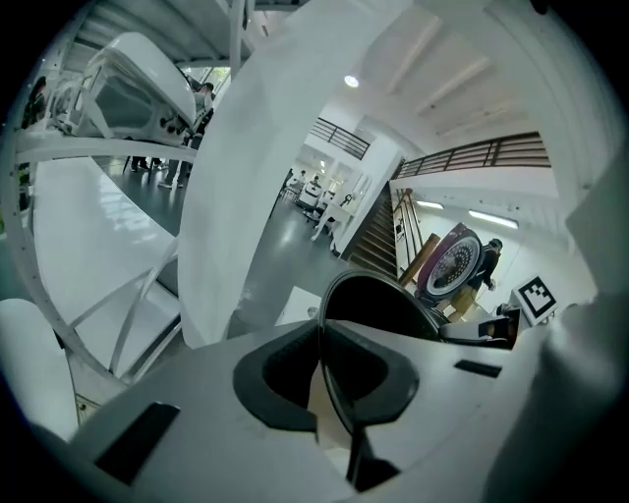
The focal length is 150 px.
closer one? the surface at (x=314, y=273) / the surface at (x=442, y=188) The surface at (x=314, y=273)
what depth is the surface at (x=455, y=219) at
[feet] About 9.9 feet
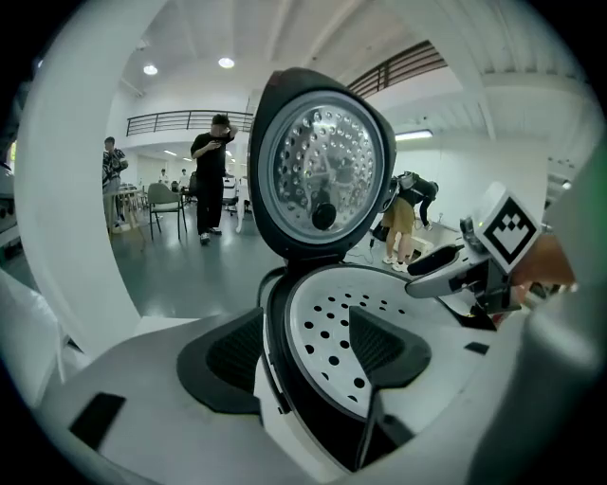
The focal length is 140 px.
closer one? the surface at (x=336, y=135) / the surface at (x=397, y=235) The surface at (x=336, y=135)
what depth is the surface at (x=380, y=242) at
[feet] About 9.5 feet
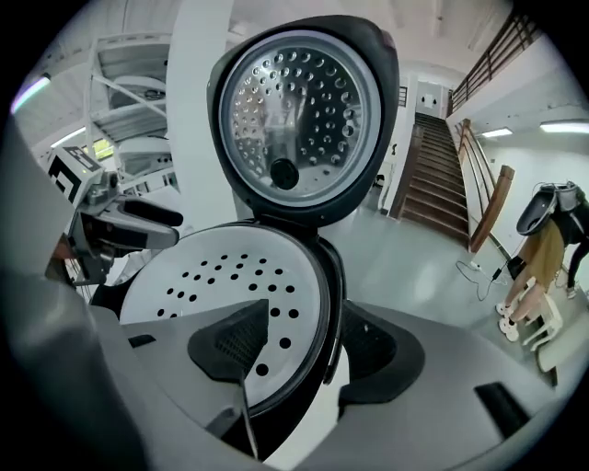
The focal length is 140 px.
closer one? the tray at (x=221, y=277) / the surface at (x=349, y=159) The surface at (x=349, y=159)
what depth is the surface at (x=199, y=184) at
[feet] About 2.0 feet
